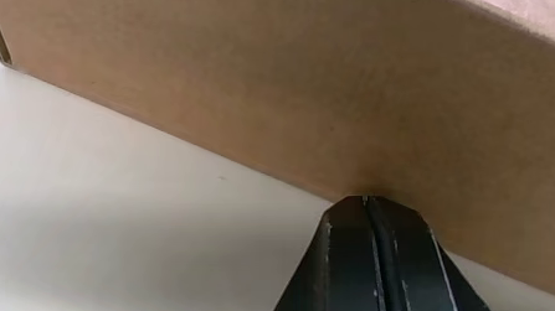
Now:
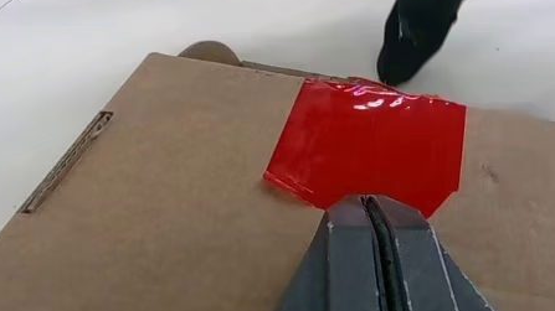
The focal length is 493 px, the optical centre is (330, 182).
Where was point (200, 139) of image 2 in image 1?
out of view
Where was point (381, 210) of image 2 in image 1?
on the gripper
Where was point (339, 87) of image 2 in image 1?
out of view
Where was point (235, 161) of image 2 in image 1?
out of view
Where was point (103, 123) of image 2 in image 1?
out of view
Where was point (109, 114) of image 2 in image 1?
out of view
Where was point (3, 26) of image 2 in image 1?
out of view
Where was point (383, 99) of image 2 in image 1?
out of view
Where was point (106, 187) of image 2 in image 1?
out of view
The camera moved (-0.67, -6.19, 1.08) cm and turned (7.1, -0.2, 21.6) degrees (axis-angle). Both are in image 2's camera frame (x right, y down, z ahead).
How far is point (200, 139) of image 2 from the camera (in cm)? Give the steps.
Same point in image 1: out of view, so can't triangulate
Depth ≈ 12.6 cm
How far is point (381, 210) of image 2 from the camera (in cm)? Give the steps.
Same point in image 1: it moves with the camera, so can't triangulate
Depth ≈ 8.1 cm
